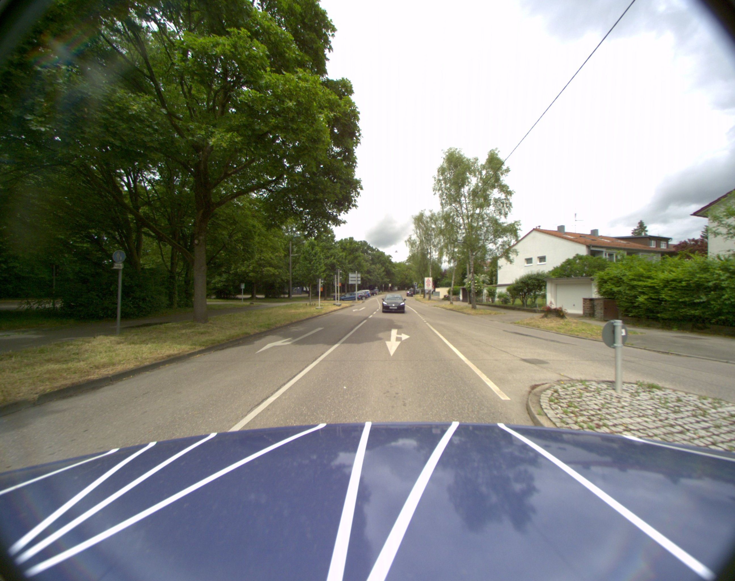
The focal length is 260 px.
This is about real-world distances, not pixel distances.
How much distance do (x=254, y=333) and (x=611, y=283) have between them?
697 inches

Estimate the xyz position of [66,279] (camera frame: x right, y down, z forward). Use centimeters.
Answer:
(-3766, -169, 3216)

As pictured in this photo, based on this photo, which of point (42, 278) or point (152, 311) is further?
point (42, 278)

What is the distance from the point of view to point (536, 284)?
2020 cm

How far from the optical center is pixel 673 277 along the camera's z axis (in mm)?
10246

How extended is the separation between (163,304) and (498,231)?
24.2 metres

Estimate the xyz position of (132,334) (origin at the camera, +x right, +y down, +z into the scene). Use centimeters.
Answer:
(-824, 144, 901)

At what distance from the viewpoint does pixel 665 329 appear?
10991 mm

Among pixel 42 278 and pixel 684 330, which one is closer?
pixel 684 330

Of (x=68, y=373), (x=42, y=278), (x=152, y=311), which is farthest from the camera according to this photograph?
(x=42, y=278)

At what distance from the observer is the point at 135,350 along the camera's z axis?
6.94 m

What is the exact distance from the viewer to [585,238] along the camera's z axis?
32.3 m

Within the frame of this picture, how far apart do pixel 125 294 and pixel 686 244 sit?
56348 mm

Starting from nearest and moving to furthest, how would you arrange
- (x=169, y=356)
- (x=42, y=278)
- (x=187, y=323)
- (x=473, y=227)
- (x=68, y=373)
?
(x=68, y=373), (x=169, y=356), (x=187, y=323), (x=473, y=227), (x=42, y=278)

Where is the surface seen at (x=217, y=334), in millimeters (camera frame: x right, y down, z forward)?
(-5681, 1539, 9661)

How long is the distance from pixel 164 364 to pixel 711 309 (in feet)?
56.4

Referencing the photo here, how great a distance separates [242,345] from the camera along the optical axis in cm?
870

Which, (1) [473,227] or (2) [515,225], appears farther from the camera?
(1) [473,227]

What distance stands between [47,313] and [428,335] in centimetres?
1802

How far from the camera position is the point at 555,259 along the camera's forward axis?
32.2 m

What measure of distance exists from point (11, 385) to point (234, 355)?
12.2 feet

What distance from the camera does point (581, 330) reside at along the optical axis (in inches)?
418

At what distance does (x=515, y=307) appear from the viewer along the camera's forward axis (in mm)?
22799
